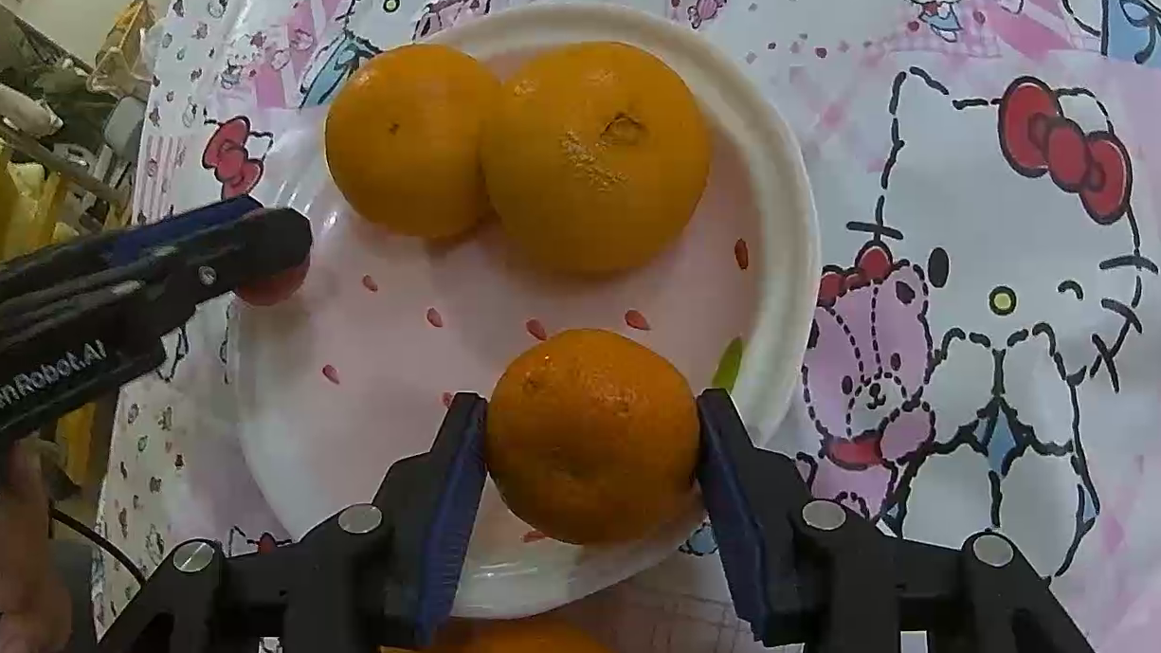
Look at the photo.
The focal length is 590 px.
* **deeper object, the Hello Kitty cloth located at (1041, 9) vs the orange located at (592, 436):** The Hello Kitty cloth.
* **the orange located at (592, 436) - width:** 0.04 meters.
